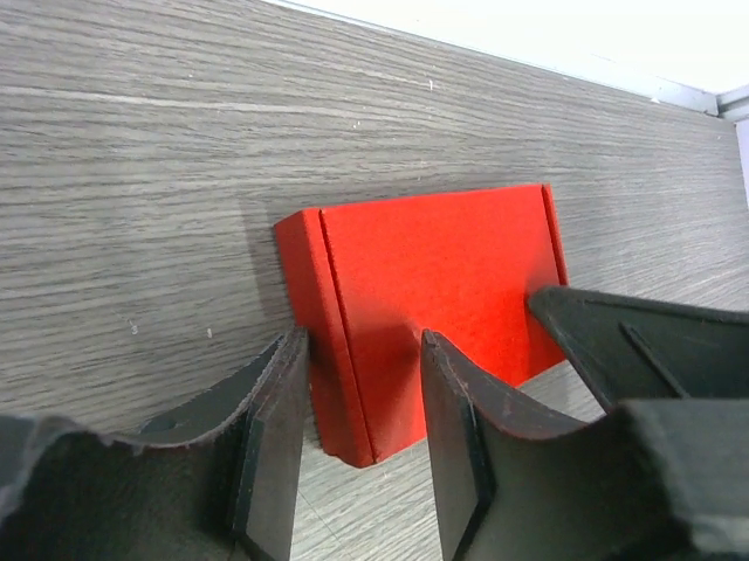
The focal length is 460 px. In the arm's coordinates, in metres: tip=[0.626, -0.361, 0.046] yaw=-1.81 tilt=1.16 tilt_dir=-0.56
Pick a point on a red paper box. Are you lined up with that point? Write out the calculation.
Red paper box: at (378, 271)
Spot straight below the gripper: (365, 339)
Gap right in the picture ≈ 0.000 m
Gap up in the picture ≈ 0.022 m
Picture right, in the arm's axes = (cos(yaw), sin(yaw)) = (cos(-1.81), sin(-1.81)) = (-0.237, -0.972)
Picture up, in the arm's axes = (-sin(yaw), cos(yaw)) = (0.972, -0.237)
Move = gap right × picture right + gap up × picture up = 0.000 × (-0.237, -0.972) + 0.022 × (0.972, -0.237) = (0.021, -0.005) m
Target = tip + move = (0.626, -0.361) + (0.021, -0.005) = (0.647, -0.366) m
Length of the move = √(0.021² + (-0.005)²) = 0.022 m
Lined up (within 0.02 m)? 0.022 ≥ 0.02, so no
